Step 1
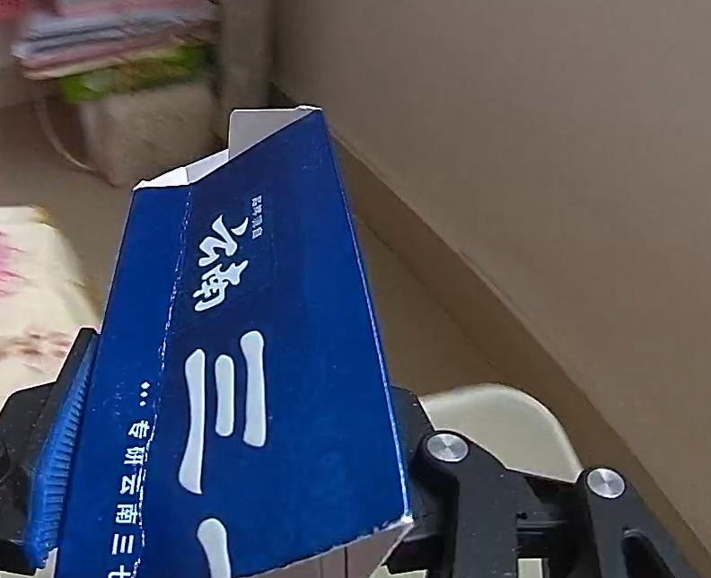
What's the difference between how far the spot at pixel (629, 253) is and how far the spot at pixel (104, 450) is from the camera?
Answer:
How much farther the spot at pixel (629, 253) is than the spot at pixel (104, 450) from the camera: 0.411 meters.
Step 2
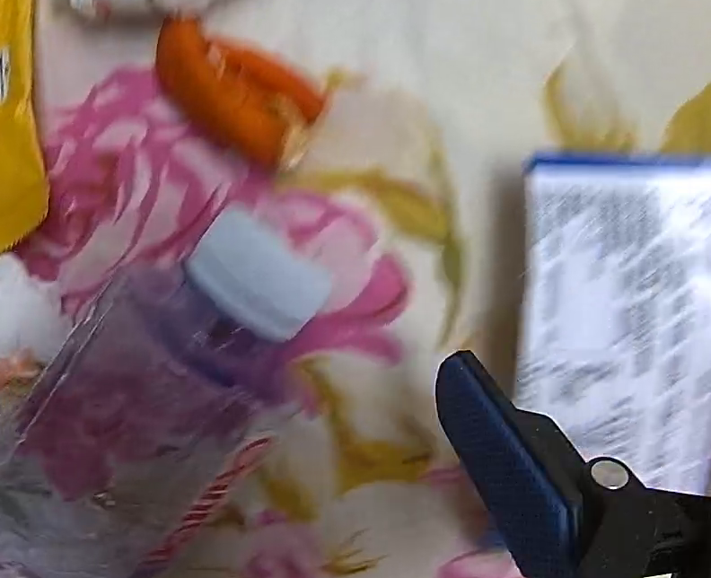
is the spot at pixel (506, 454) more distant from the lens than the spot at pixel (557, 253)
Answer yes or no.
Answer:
no
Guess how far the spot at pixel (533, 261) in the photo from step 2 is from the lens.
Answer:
The spot at pixel (533, 261) in the photo from step 2 lies at roughly 0.126 meters from the camera.
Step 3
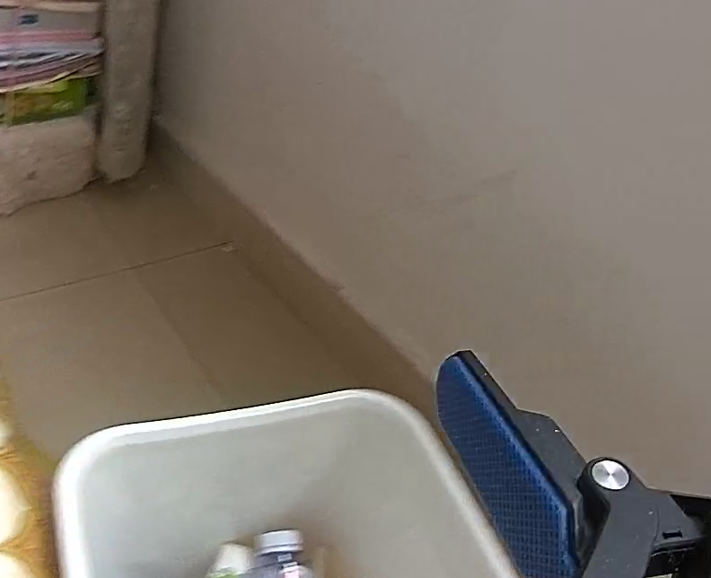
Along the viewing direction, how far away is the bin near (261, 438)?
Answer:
From the viewpoint of this photo, the bin near (261, 438) is 0.353 meters away.
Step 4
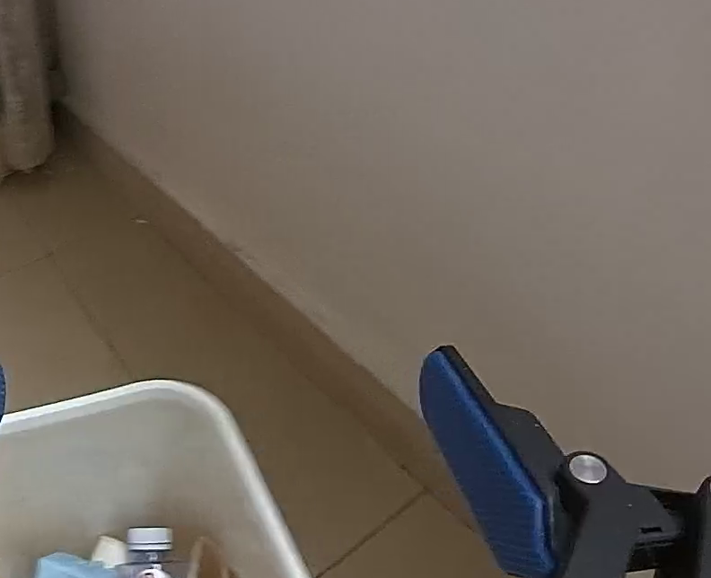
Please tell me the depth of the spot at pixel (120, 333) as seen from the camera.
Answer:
From the lens, the spot at pixel (120, 333) is about 0.672 meters away.
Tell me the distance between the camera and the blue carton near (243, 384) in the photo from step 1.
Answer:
The camera sees the blue carton near (243, 384) in the photo from step 1 at a depth of 0.088 meters.
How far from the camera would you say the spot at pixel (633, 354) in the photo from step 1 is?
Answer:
In camera coordinates, the spot at pixel (633, 354) in the photo from step 1 has a depth of 0.518 meters.
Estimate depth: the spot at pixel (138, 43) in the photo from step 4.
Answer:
The spot at pixel (138, 43) in the photo from step 4 lies at roughly 0.635 meters from the camera.
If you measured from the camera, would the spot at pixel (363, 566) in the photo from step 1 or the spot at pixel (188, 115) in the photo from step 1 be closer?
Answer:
Between the spot at pixel (363, 566) in the photo from step 1 and the spot at pixel (188, 115) in the photo from step 1, the lens is nearest to the spot at pixel (363, 566) in the photo from step 1.
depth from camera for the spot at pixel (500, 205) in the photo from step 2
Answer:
The spot at pixel (500, 205) in the photo from step 2 is at a depth of 0.143 meters.
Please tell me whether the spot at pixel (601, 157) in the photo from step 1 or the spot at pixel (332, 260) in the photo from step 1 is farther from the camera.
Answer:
From the camera's viewpoint, the farther of the spot at pixel (601, 157) in the photo from step 1 and the spot at pixel (332, 260) in the photo from step 1 is the spot at pixel (601, 157) in the photo from step 1.
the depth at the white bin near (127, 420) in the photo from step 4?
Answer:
The camera sees the white bin near (127, 420) in the photo from step 4 at a depth of 0.319 meters.
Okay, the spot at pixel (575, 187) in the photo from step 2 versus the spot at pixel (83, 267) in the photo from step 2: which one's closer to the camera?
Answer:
Looking at the spot at pixel (575, 187) in the photo from step 2 and the spot at pixel (83, 267) in the photo from step 2, what sits nearer the lens is the spot at pixel (575, 187) in the photo from step 2.
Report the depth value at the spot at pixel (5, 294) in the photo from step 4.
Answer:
The estimated depth of the spot at pixel (5, 294) in the photo from step 4 from the camera is 0.679 meters.
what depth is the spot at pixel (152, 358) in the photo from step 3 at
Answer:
In camera coordinates, the spot at pixel (152, 358) in the photo from step 3 has a depth of 0.685 meters.
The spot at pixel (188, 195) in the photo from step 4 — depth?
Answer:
The spot at pixel (188, 195) in the photo from step 4 is at a depth of 0.718 meters.
